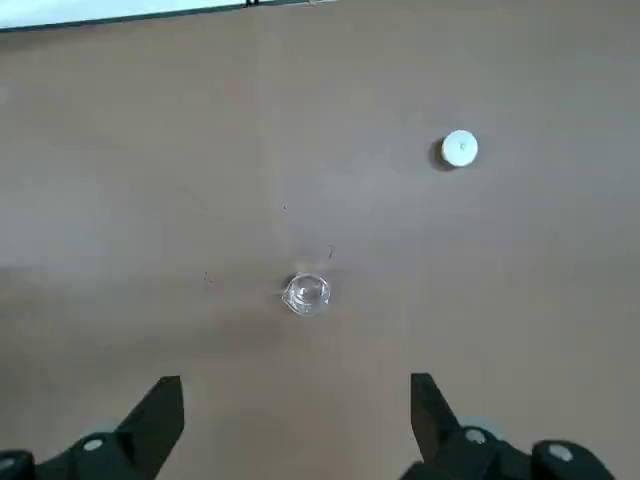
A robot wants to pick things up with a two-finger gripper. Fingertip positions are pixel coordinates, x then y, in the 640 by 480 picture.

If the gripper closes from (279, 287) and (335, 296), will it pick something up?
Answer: Yes

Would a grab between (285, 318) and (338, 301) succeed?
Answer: No

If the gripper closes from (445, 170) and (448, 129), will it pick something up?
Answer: Yes

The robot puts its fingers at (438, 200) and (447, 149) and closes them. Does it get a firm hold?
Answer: No

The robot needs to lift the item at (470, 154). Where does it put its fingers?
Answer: [[444, 129], [465, 171]]

